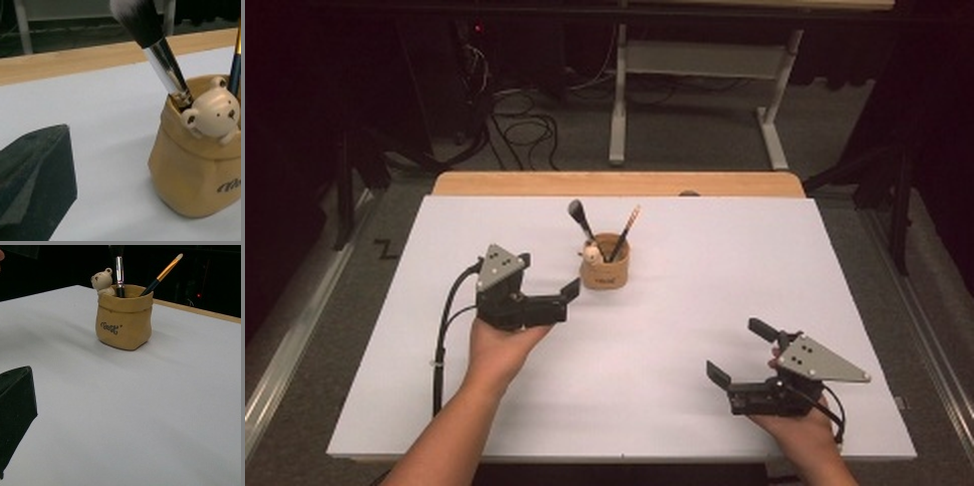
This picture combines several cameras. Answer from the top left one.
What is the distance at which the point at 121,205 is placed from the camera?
0.786 feet

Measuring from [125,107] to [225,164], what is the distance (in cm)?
16.0

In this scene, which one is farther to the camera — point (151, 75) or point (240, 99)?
point (151, 75)

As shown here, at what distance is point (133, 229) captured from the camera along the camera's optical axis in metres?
0.223

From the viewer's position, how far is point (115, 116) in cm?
32.4

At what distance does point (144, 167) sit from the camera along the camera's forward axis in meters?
0.269

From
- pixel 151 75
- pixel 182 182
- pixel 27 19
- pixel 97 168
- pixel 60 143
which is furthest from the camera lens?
pixel 27 19

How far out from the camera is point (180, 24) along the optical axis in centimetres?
225.1

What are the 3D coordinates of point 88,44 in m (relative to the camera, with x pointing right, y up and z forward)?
(-0.180, 0.459, 2.034)

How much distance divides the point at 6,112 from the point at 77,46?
5.688 feet

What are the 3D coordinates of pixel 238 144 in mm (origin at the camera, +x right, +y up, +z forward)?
(71, -15, 186)

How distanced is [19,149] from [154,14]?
0.125 meters

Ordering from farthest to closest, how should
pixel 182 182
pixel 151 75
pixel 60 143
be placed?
pixel 151 75
pixel 182 182
pixel 60 143

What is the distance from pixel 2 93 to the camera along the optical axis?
1.169 ft

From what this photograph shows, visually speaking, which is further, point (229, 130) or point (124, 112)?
point (124, 112)

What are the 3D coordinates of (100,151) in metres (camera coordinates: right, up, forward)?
(-0.016, -0.026, 0.286)

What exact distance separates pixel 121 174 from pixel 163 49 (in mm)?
115

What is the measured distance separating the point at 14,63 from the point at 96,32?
1.815 m

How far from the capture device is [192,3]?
217.9 centimetres

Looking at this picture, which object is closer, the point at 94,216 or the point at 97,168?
the point at 94,216

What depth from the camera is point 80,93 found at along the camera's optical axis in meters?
0.356

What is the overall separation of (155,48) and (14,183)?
0.135 m

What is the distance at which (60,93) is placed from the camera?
35.6 cm
